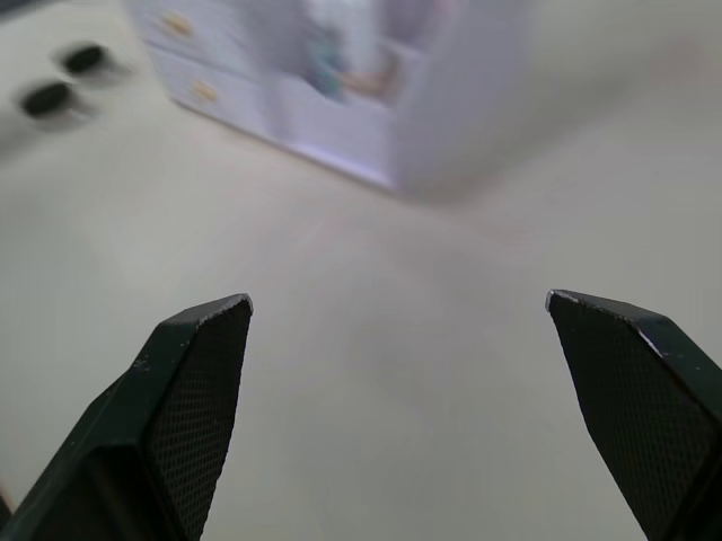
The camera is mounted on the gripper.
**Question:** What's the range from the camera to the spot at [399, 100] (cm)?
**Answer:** 25.9 cm

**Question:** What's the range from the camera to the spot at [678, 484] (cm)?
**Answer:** 6.1 cm

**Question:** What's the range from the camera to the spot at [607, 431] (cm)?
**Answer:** 7.9 cm

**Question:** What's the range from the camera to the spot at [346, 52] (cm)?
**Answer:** 27.4 cm

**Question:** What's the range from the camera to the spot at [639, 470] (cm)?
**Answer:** 7.0 cm

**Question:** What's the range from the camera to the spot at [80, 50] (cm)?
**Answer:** 46.6 cm

